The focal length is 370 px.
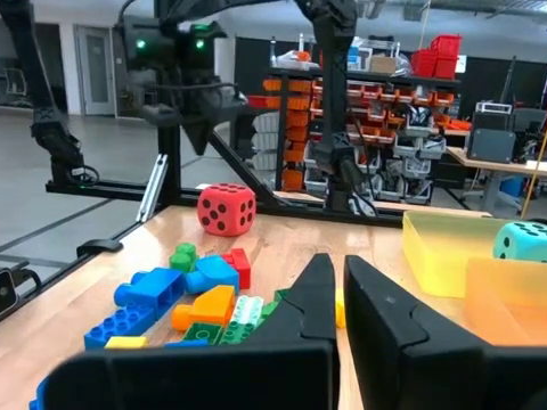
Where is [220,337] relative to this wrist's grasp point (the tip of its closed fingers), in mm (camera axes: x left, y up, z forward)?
(72, -113, 265)

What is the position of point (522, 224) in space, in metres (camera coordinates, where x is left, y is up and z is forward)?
(-0.395, -0.032, 0.548)

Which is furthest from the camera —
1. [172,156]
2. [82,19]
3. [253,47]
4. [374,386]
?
[82,19]

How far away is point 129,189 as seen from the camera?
836 millimetres

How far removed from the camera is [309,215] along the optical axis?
76.5 centimetres

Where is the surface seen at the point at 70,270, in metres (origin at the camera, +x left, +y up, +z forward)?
(0.276, -0.090, 0.527)

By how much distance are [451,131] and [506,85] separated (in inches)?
91.19

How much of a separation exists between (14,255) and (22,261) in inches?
4.09

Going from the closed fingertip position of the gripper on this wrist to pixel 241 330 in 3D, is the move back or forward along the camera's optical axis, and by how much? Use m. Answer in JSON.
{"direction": "forward", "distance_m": 0.273}

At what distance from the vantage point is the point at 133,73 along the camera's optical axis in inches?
22.12

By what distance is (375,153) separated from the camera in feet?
7.791

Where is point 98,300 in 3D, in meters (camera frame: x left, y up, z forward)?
(0.208, -0.114, 0.459)

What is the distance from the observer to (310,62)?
256.8 cm

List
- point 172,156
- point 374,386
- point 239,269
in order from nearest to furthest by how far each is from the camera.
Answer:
1. point 374,386
2. point 239,269
3. point 172,156

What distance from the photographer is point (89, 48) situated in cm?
498.3

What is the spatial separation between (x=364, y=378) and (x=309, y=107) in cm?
258.5

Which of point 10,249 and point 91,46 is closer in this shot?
point 10,249

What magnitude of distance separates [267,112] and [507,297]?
253.3cm

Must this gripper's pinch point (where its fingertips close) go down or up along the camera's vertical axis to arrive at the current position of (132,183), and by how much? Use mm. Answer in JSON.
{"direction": "up", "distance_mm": 66}

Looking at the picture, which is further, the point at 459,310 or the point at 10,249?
the point at 10,249

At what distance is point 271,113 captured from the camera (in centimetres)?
275.5

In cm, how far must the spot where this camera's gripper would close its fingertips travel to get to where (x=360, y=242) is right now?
57.8

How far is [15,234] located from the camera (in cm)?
267.3

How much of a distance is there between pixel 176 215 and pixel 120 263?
0.215 metres

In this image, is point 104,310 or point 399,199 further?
point 399,199

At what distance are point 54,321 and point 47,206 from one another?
3.228 m

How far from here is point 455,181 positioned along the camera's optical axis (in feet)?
11.113
